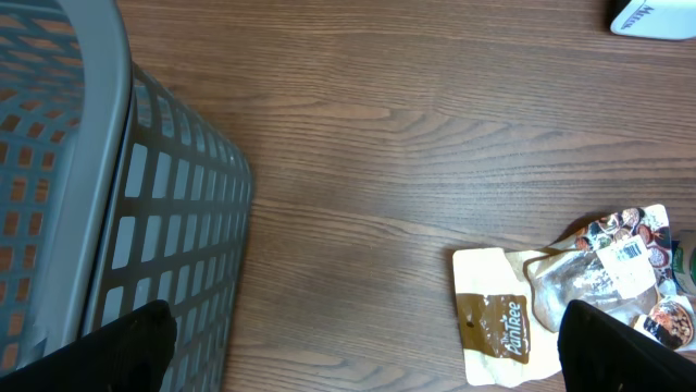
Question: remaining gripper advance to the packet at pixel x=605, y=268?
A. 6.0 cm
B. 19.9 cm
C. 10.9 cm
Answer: B.

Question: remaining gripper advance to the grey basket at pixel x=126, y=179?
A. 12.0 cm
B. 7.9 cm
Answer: B.

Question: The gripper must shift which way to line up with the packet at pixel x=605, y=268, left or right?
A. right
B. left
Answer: A.

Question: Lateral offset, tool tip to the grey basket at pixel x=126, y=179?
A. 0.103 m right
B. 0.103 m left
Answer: B.

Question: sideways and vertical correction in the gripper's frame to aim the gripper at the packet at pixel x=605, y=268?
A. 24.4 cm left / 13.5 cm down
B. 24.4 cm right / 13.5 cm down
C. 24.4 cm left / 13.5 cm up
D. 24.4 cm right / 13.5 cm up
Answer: B.

